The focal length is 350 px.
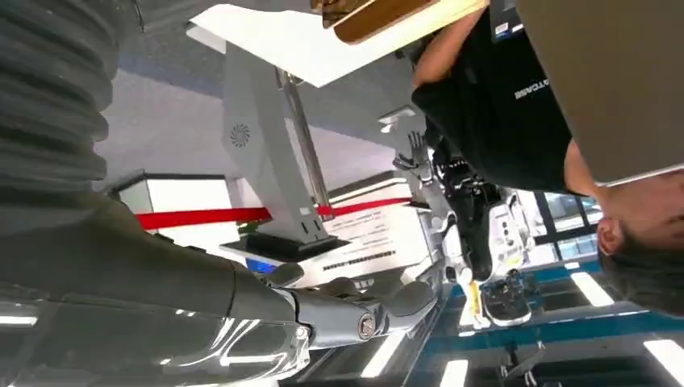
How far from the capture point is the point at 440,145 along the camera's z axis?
1957mm

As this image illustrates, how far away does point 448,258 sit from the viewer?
1.803m
